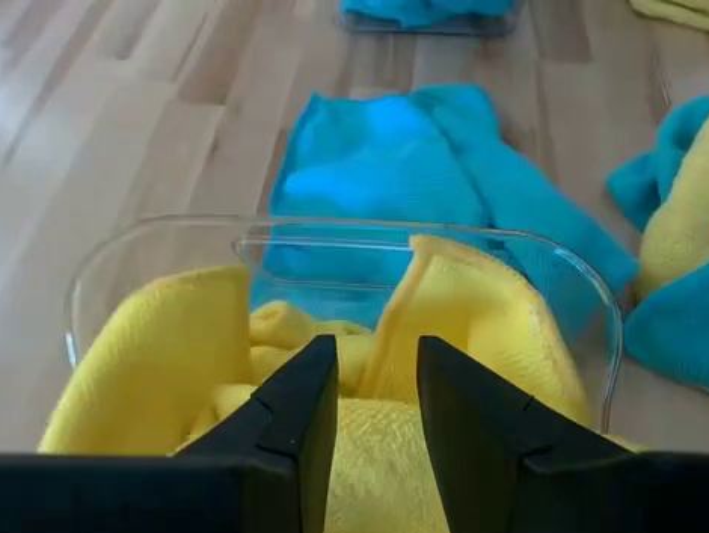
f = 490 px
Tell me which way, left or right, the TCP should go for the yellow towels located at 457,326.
right
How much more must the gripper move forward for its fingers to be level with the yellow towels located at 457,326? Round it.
approx. 2 inches
